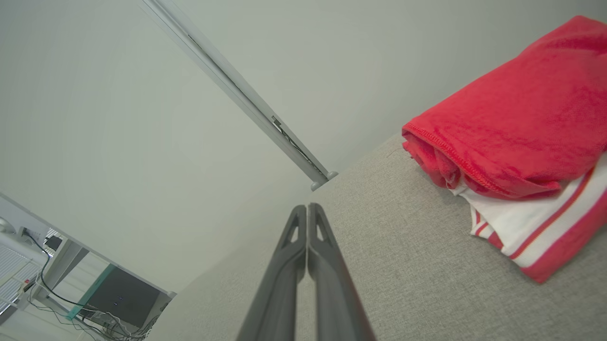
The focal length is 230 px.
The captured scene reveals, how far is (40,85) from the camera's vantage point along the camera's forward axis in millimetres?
681

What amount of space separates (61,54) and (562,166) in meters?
1.057

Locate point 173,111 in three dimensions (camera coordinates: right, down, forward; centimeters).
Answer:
(-40.1, -24.6, 72.7)

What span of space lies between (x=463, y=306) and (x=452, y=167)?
11.0 cm

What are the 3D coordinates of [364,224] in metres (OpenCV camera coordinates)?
(0.078, 0.044, 0.293)

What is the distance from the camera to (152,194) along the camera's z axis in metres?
0.895

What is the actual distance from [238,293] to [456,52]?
0.759 metres

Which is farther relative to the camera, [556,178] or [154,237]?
[154,237]

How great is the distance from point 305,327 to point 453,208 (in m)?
0.192

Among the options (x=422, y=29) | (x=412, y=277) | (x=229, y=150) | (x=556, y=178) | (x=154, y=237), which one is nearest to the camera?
(x=556, y=178)

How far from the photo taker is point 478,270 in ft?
0.571

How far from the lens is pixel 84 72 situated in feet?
2.183

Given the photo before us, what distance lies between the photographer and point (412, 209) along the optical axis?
0.846 feet

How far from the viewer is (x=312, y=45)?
0.608m

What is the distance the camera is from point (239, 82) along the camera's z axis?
67.1cm

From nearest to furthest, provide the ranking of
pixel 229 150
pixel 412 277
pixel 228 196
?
pixel 412 277, pixel 229 150, pixel 228 196

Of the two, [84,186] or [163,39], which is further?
[84,186]

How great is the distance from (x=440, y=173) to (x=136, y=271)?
4.470 ft

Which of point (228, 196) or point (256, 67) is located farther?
point (228, 196)

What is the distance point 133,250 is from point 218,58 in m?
0.931

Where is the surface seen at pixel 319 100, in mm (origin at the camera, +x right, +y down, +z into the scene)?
(50, -262, 680)

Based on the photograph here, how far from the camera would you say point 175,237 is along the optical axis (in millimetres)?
1003

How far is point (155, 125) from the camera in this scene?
2.471 ft
